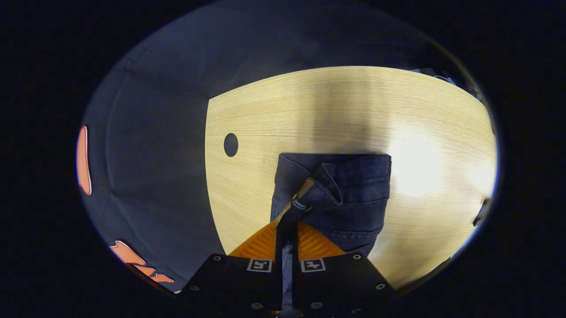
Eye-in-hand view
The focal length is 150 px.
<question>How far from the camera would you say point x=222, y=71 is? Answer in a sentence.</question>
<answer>In this image, the depth of point x=222, y=71 is roughly 0.323 m.</answer>
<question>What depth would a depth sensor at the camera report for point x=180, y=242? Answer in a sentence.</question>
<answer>The estimated depth of point x=180, y=242 from the camera is 0.295 m.</answer>
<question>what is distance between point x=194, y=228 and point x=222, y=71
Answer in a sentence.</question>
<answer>Point x=222, y=71 lies at a distance from point x=194, y=228 of about 0.578 m.</answer>
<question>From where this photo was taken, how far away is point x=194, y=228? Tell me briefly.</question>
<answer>The depth of point x=194, y=228 is 0.350 m.</answer>
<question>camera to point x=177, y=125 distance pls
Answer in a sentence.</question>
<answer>Relative to the camera, point x=177, y=125 sits at a depth of 0.279 m.</answer>
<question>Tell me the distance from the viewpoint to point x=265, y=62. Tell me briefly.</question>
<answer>Judging by eye, point x=265, y=62 is 0.345 m from the camera.</answer>
